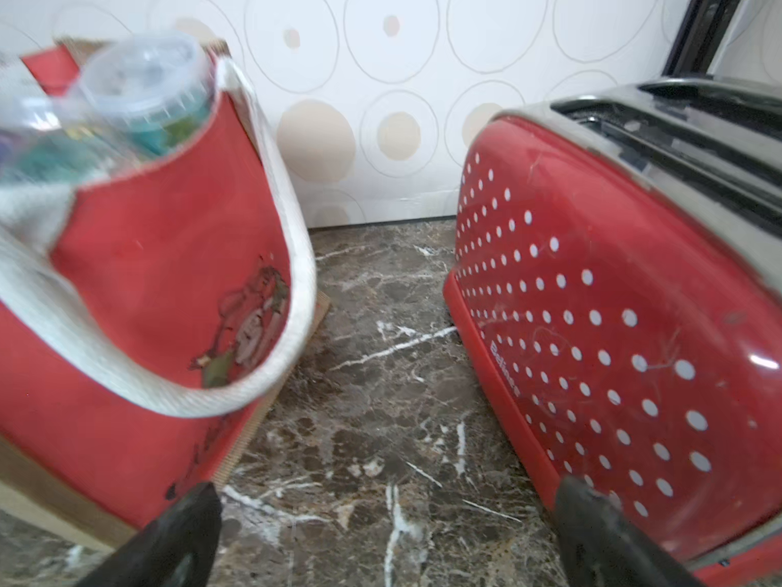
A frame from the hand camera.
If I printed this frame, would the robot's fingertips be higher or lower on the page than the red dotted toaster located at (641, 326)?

In the frame, the robot's fingertips appear lower than the red dotted toaster located at (641, 326).

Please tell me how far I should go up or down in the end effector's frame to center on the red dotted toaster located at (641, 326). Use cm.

The gripper's vertical error to the red dotted toaster located at (641, 326), expressed in its own frame, is 2 cm up.

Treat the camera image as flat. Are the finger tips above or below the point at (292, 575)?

The finger tips appear above the point at (292, 575) in the camera image.

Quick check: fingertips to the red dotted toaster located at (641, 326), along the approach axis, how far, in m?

That'd be 0.05 m.

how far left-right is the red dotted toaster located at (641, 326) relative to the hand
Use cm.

Roughly 10 cm to the right for the red dotted toaster located at (641, 326).

